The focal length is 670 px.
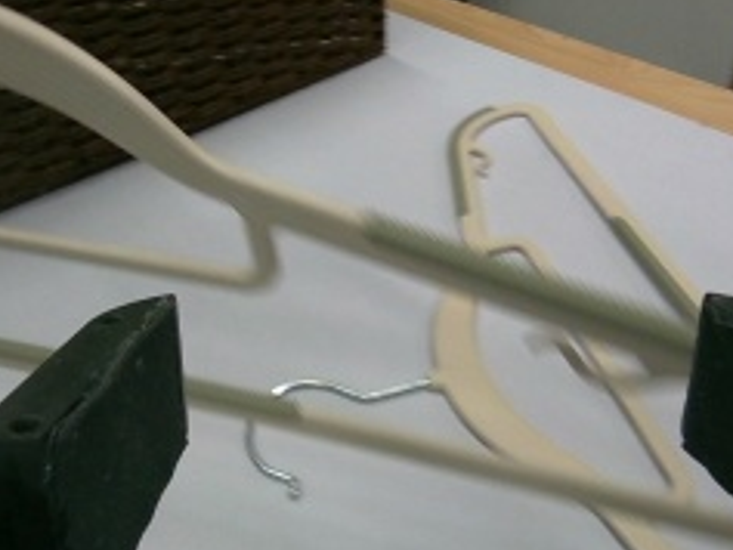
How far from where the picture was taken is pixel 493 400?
0.266 metres

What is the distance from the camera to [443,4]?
625 mm

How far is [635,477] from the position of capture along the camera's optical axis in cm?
23.7

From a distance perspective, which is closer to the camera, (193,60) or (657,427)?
(657,427)

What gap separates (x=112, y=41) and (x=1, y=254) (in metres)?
0.133

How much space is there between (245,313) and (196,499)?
0.314ft

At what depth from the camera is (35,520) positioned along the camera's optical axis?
0.209ft

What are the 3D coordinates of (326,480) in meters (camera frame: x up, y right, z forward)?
(-0.075, -0.015, 0.245)

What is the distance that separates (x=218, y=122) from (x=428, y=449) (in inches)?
11.34

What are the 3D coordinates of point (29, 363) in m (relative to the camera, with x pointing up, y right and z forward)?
(-0.038, -0.144, 0.288)

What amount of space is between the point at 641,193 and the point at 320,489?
240mm

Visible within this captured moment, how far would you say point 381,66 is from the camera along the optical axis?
506 millimetres

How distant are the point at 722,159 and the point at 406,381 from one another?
24.0 cm

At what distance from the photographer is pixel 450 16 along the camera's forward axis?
599 mm

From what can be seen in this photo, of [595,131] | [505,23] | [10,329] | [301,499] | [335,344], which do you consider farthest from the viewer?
[505,23]

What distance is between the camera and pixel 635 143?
0.401 m

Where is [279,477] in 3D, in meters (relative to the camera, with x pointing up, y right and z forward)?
(-0.075, -0.032, 0.246)

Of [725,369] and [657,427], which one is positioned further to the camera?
[657,427]

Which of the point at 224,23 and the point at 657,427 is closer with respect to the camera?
the point at 657,427

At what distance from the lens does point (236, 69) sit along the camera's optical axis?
1.442ft

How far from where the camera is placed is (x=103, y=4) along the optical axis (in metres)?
0.372

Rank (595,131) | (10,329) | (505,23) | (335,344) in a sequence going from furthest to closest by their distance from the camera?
(505,23), (595,131), (10,329), (335,344)

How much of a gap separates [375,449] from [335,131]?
0.244 m
